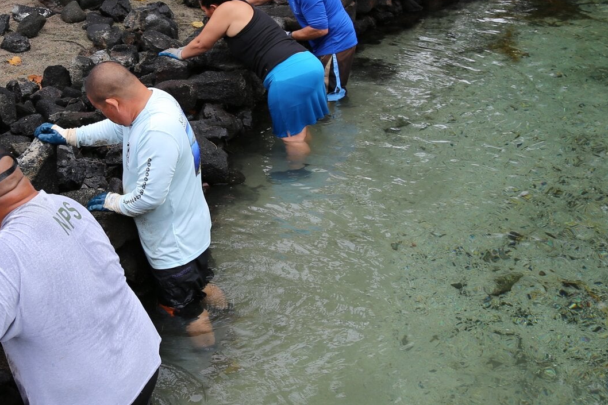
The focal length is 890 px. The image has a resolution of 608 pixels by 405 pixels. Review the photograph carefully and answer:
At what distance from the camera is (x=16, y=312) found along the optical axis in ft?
10.1

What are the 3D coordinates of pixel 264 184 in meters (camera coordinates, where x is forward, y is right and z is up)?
(6.63, -0.30, 0.14)

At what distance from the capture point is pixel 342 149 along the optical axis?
7.14 m

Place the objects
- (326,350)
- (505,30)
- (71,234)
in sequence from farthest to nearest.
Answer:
(505,30) > (326,350) > (71,234)

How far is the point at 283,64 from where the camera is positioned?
6385 millimetres

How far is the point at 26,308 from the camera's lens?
3.11 metres

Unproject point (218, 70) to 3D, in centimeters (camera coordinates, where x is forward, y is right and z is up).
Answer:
(697, -67, 104)

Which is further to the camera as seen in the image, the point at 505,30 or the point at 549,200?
the point at 505,30

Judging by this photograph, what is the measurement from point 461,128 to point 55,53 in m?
3.53

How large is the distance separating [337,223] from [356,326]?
112cm

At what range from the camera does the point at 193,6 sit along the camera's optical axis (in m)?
8.97

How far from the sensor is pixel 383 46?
9499mm

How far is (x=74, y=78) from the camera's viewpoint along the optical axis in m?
6.98

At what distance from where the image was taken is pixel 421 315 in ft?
17.2

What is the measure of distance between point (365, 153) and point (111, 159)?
2.17m

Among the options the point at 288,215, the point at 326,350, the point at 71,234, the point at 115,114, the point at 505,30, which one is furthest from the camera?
the point at 505,30

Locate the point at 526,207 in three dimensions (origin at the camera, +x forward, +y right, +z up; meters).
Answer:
(6.33, 1.47, -0.02)

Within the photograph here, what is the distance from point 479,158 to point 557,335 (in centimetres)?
216

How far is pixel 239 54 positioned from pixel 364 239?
1.67 metres

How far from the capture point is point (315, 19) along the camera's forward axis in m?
6.99

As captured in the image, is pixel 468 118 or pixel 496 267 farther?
pixel 468 118

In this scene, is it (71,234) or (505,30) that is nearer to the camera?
(71,234)

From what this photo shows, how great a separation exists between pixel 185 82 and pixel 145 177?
8.67 feet
